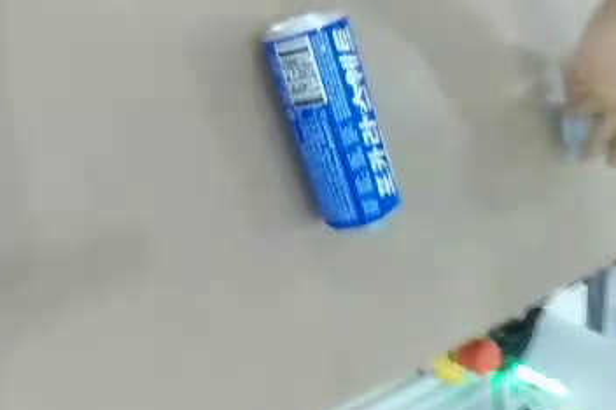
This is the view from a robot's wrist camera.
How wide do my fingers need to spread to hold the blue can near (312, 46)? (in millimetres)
52
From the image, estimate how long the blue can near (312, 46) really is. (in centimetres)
14.1
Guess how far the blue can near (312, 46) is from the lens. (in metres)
0.367
